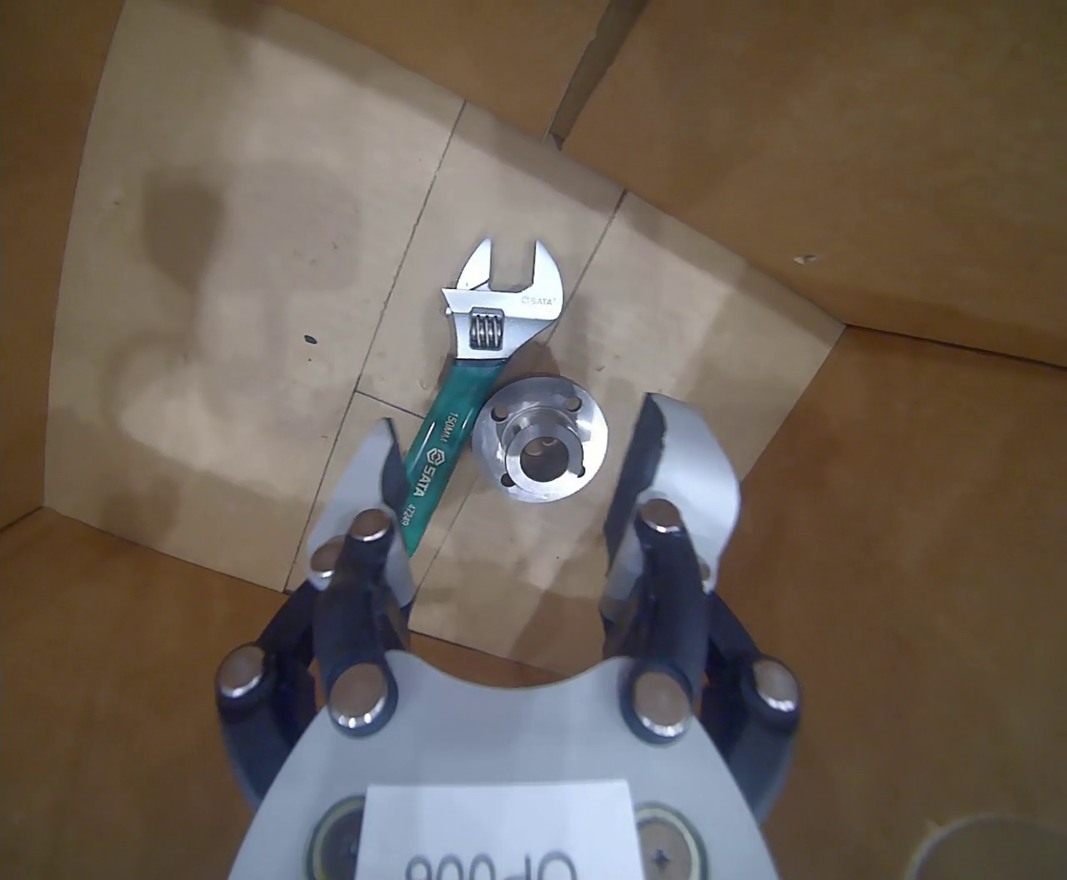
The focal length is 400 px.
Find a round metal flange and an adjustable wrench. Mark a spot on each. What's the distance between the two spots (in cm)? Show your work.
Round metal flange: at (542, 478), depth: about 15.8 cm
Adjustable wrench: at (458, 408), depth: about 15.6 cm
Gap across the image: about 4.3 cm
Depth gap = 15.8 - 15.6 = 0.2 cm
Total distance = sqrt(gap across the image^2 + depth gap^2) = sqrt(4.3^2 + 0.2^2) = 4.3 cm
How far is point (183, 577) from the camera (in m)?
0.173
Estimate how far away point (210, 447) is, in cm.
16.5
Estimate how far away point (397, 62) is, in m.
0.125
